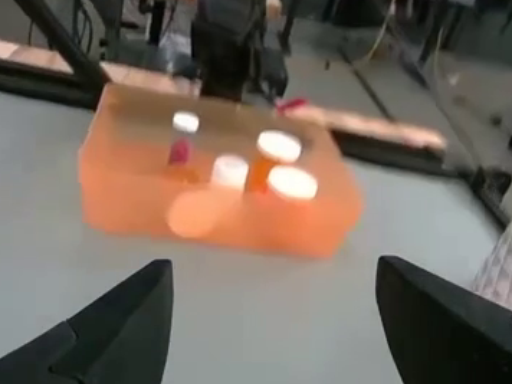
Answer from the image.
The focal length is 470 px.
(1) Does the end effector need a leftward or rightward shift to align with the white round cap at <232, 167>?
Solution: The white round cap at <232, 167> lies to the gripper's left.
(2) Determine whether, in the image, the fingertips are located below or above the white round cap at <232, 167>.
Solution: In the image, the fingertips are below the white round cap at <232, 167>.
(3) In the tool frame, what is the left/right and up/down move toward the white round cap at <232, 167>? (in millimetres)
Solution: To center the white round cap at <232, 167> on the tool axis, the gripper moves 19 millimetres to the left and 63 millimetres down.
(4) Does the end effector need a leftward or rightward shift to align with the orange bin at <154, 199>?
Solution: The orange bin at <154, 199> lies to the gripper's left.
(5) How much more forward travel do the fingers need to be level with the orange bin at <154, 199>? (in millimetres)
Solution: The orange bin at <154, 199> lies ahead of the gripper tips, along the gripper axis, by 266 millimetres.
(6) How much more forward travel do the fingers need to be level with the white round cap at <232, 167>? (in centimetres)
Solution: The remaining forward travel before the fingers are even with the white round cap at <232, 167> is 30.9 centimetres.
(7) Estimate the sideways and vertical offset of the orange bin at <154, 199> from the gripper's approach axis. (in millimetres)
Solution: To line the gripper up with the orange bin at <154, 199> in its own frame, it should move 82 millimetres to the left and 78 millimetres down.
